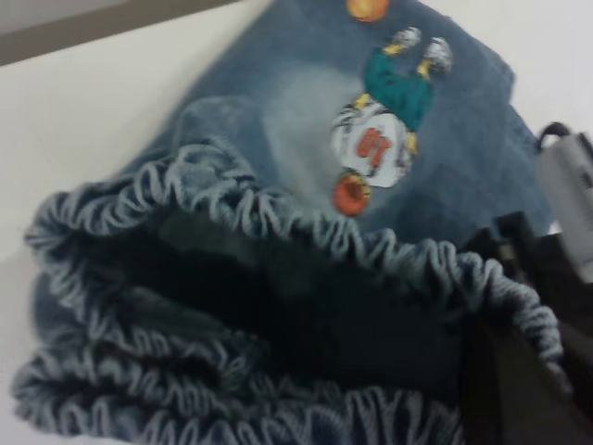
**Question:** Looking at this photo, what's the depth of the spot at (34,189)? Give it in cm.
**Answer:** approx. 28.7 centimetres

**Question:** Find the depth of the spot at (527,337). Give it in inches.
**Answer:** approx. 4.4 inches

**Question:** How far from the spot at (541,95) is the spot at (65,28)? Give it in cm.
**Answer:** approx. 41.8 centimetres

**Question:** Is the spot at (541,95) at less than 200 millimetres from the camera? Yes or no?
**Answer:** no

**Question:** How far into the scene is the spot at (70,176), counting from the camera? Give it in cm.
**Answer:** approx. 29.8 centimetres

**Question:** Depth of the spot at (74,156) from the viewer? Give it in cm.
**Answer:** approx. 30.2 centimetres

